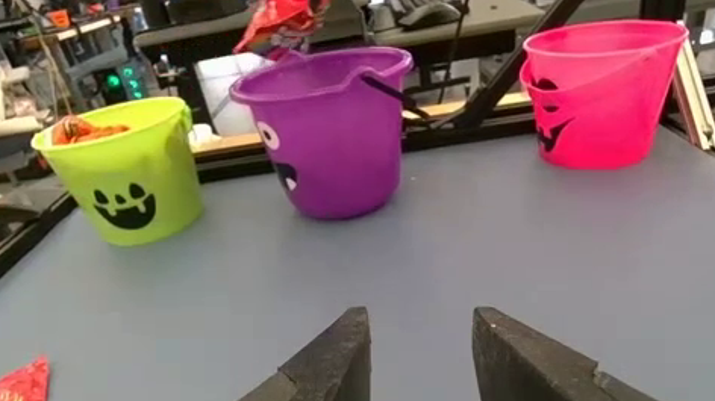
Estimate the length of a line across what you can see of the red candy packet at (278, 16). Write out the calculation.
Physical size ≈ 4.3 cm
Edge pixels: (260, 6), (310, 34)
Size in the image = √((310 - 260)² + (34 - 6)²) = 57 px
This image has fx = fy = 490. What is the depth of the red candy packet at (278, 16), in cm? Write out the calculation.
Depth = focal length × physical size / size in the image = 490 × 4.3 / 57 = 37.0 cm
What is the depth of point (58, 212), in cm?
58.8
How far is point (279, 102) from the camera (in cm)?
38.8
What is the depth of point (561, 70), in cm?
44.8
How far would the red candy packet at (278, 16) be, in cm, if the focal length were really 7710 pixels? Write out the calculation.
Depth = focal length × physical size / size in the image = 7710 × 4.3 / 57 = 581.6 cm
